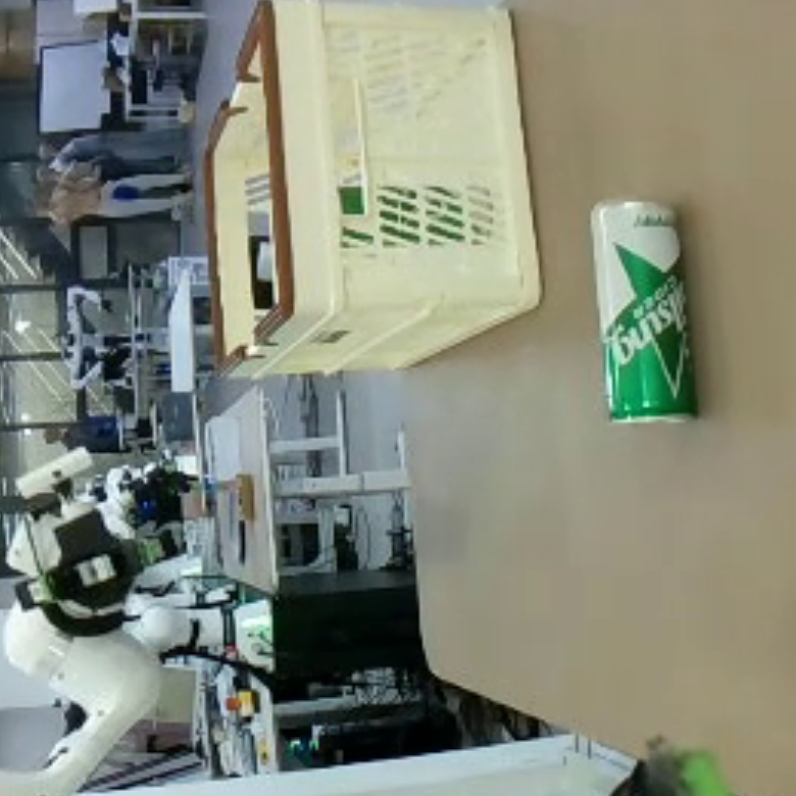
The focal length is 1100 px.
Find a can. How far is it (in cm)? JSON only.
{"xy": [644, 307], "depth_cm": 62.0}
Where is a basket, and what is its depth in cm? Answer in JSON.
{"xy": [384, 182], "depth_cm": 79.9}
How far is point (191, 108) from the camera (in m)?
5.378
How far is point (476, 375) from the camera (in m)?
0.987
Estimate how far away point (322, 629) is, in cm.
314.7
